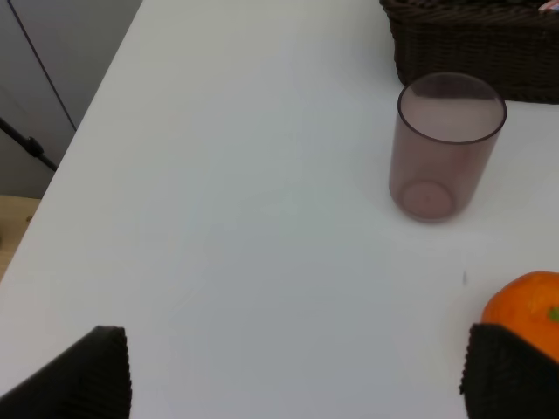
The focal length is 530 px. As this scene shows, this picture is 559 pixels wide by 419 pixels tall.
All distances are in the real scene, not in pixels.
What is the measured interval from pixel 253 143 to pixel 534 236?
0.784 ft

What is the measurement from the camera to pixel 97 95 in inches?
19.91

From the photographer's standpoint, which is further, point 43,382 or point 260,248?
point 260,248

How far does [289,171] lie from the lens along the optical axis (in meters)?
0.449

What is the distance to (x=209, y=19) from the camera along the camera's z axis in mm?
566

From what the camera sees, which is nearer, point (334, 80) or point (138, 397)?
point (138, 397)

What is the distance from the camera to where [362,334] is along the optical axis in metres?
0.367

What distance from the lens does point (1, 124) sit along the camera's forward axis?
2.908 ft

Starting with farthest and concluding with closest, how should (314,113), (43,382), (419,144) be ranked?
1. (314,113)
2. (419,144)
3. (43,382)

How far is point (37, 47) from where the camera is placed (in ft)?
2.671

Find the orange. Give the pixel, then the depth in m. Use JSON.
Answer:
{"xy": [525, 311], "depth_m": 0.318}

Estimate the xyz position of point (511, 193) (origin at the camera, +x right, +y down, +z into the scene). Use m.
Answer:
(0.182, -0.016, 0.430)

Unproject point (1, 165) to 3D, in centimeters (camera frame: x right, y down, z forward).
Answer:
(-51.3, -8.6, 96.8)

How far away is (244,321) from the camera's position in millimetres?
374

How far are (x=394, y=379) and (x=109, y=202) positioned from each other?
10.20 inches

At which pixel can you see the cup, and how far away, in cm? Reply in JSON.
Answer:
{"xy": [447, 145], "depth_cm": 33.8}

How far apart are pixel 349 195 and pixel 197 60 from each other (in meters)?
0.219

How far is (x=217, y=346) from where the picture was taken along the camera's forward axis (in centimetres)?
36.5

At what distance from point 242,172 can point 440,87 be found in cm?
17.2
